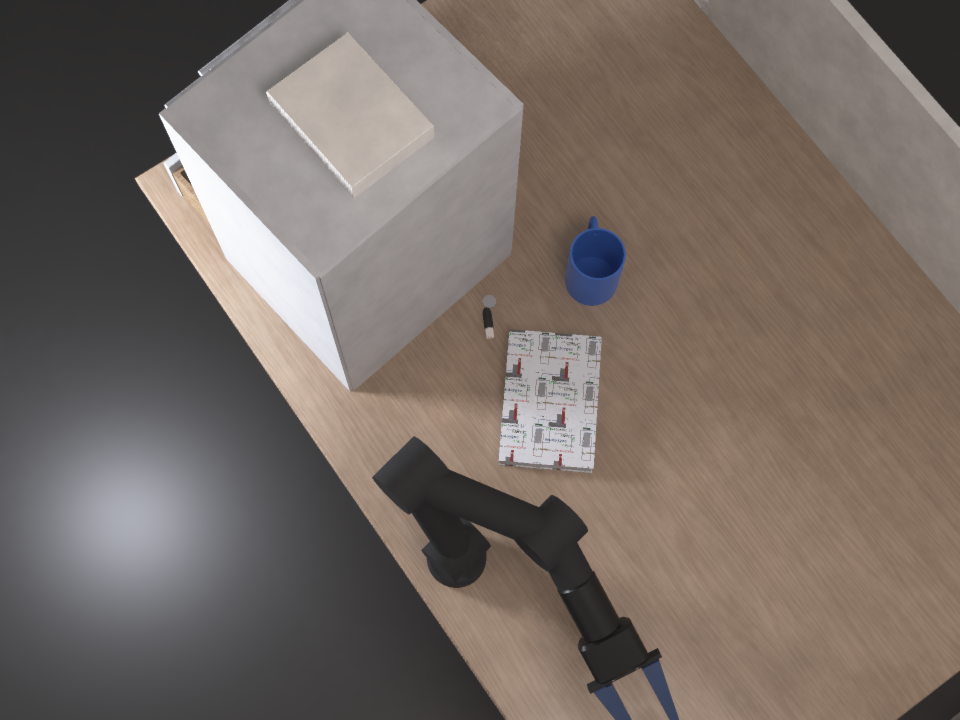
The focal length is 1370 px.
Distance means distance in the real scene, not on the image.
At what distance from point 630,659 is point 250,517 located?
1.07m

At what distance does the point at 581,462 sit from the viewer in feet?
6.58

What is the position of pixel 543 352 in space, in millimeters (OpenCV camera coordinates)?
(95, -11, 2053)

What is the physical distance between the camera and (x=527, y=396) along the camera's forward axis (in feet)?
6.67

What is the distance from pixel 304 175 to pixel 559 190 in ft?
2.04

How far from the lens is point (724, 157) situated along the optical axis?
2.18 metres

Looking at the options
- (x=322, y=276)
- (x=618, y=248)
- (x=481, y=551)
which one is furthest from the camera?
(x=618, y=248)

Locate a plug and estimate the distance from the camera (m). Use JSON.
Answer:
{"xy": [488, 323], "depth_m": 2.081}

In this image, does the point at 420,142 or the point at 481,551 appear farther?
the point at 481,551

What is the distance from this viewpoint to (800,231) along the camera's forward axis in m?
2.15

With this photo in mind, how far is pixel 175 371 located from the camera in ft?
8.84

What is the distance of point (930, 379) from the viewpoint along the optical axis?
2.08m

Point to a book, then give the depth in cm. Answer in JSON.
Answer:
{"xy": [550, 401], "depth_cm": 203.1}

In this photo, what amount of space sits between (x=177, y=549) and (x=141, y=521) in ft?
0.29

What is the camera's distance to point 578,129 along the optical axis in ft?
7.19

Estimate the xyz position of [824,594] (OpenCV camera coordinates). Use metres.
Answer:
(0.497, 0.338, 1.980)

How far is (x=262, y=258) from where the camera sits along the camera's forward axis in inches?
71.60

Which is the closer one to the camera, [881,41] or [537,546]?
[537,546]

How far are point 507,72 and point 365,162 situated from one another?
2.233ft
